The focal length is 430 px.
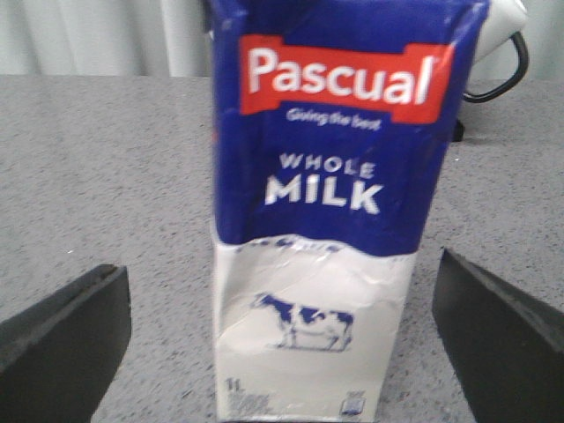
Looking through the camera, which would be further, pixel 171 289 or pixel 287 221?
pixel 171 289

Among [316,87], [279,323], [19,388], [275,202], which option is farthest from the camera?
[279,323]

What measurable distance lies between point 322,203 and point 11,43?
57.9cm

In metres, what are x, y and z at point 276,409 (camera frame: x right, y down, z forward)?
(-0.003, 0.100, 0.201)

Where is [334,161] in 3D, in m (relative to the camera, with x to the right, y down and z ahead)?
(0.016, -0.009, 0.130)

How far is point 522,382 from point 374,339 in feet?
0.338

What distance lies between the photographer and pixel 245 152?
0.128 m

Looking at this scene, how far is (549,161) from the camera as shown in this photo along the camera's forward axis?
41.3 cm

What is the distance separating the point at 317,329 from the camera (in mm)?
168

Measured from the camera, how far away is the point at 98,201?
1.162ft

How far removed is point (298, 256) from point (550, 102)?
0.506 m

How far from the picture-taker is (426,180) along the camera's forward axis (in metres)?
0.131

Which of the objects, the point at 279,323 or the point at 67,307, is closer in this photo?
the point at 67,307

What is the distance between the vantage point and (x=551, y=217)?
0.343m

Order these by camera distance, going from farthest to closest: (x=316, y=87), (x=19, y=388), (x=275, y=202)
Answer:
(x=275, y=202) → (x=316, y=87) → (x=19, y=388)

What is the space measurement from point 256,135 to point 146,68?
1.656 feet

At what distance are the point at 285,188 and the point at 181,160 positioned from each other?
0.290m

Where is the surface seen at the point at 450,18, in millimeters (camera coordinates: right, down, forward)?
(42, -43, 108)

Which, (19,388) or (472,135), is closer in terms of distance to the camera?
(19,388)

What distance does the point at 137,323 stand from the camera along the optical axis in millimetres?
257

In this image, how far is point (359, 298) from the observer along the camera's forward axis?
158 mm

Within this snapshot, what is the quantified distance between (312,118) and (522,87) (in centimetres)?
54.5

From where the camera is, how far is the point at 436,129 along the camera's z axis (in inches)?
4.80
